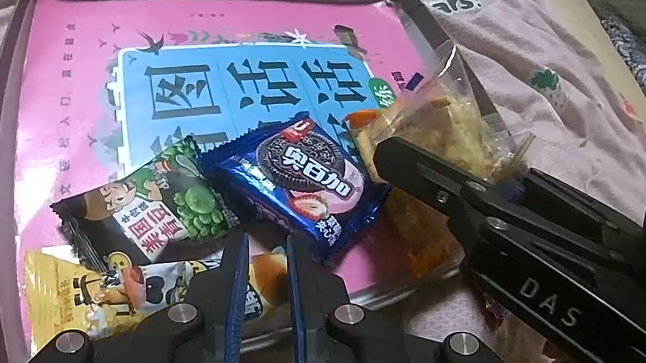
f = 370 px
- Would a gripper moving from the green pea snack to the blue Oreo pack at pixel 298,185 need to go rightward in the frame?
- Yes.
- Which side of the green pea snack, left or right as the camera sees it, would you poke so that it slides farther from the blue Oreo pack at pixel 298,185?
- Right.
